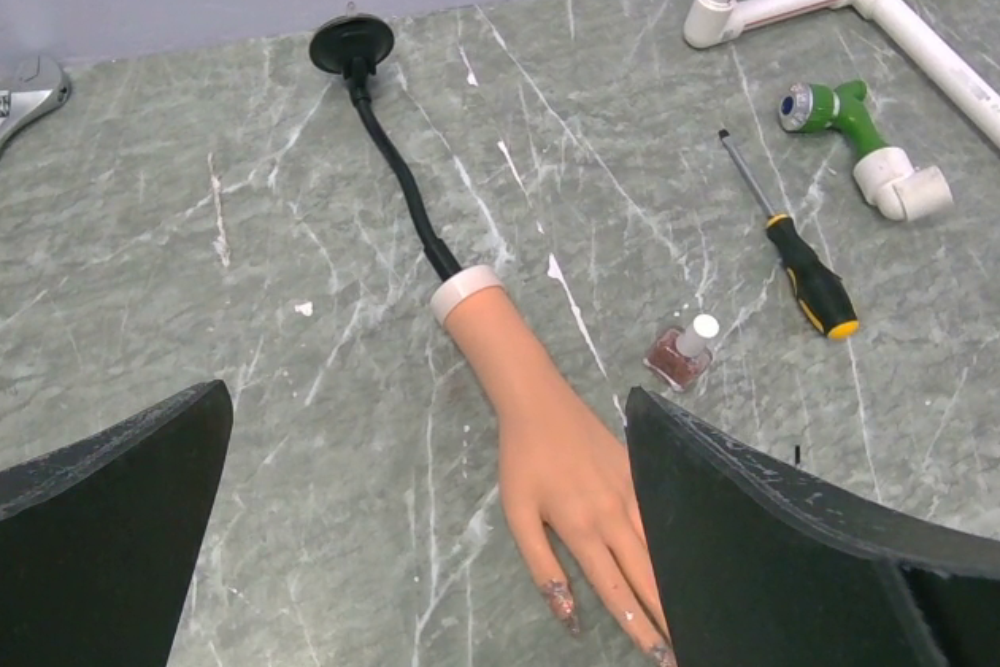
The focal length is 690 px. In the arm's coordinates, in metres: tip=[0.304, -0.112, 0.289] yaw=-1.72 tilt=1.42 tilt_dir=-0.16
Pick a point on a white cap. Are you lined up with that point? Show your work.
White cap: at (702, 331)
Going straight down, the gripper lands at: (404, 598)
Gap right in the image ~ 0.168 m
Gap up in the image ~ 0.141 m
Image right, in the arm's axes = (cos(yaw), sin(yaw)) = (cos(-1.72), sin(-1.72)) = (-0.149, -0.989)
Image up, in the arm's axes = (-sin(yaw), cos(yaw)) = (0.989, -0.149)
Move = gap right * image right + gap up * image up = 0.168 * (-0.149, -0.989) + 0.141 * (0.989, -0.149) = (0.114, -0.187) m
New position = tip + move = (0.304, -0.112) + (0.114, -0.187) = (0.418, -0.299) m
Length of the move = sqrt(0.114**2 + (-0.187)**2) = 0.219 m
Lined up (within 0.02 m)? 0.219 >= 0.02, so no
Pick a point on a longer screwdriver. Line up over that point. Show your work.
Longer screwdriver: at (819, 291)
Going straight down, the gripper lands at: (404, 598)
Gap right in the image ~ 0.277 m
Gap up in the image ~ 0.198 m
Image right, in the arm's axes = (cos(yaw), sin(yaw)) = (cos(-1.72), sin(-1.72)) = (-0.149, -0.989)
Image up, in the arm's axes = (-sin(yaw), cos(yaw)) = (0.989, -0.149)
Move = gap right * image right + gap up * image up = 0.277 * (-0.149, -0.989) + 0.198 * (0.989, -0.149) = (0.155, -0.303) m
New position = tip + move = (0.304, -0.112) + (0.155, -0.303) = (0.459, -0.415) m
Length of the move = sqrt(0.155**2 + (-0.303)**2) = 0.340 m
Lined up before moving (within 0.02 m)? 0.340 >= 0.02, so no
